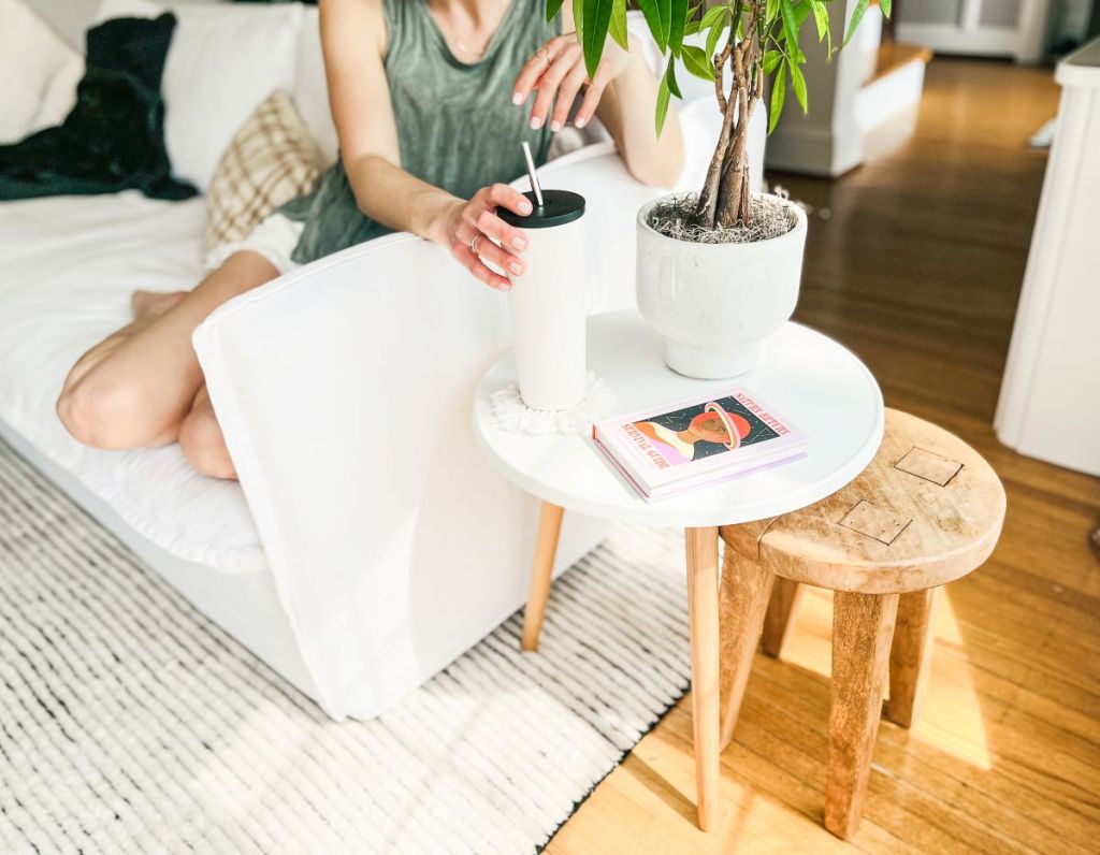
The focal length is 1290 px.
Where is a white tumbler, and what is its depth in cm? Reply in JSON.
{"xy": [550, 303], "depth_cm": 121.5}
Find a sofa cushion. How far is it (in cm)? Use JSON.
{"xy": [261, 173], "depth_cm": 191.2}
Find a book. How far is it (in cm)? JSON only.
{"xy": [697, 443], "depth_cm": 121.3}
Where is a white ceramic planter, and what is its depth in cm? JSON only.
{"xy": [717, 295], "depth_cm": 121.0}
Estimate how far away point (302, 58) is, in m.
2.105
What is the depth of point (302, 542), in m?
1.335
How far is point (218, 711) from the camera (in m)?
1.569
